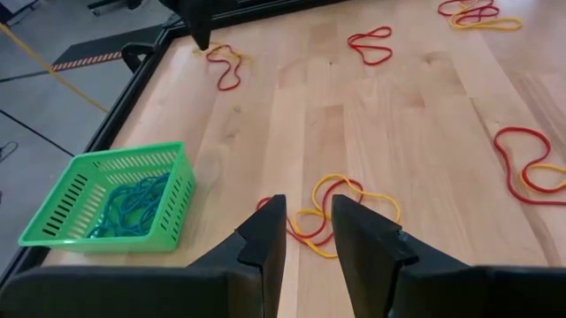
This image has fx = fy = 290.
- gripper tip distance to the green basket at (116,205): 32.2cm.
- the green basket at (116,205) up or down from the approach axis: Down.
